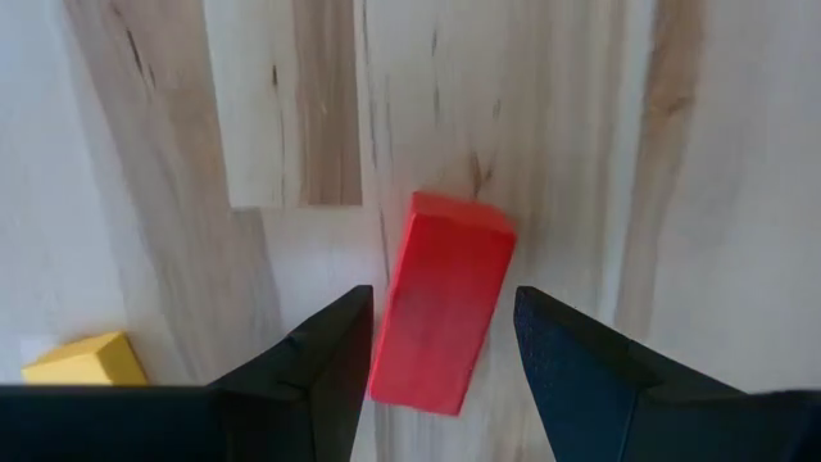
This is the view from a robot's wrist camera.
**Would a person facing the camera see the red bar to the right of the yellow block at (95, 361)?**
no

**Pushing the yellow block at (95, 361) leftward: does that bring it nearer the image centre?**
no

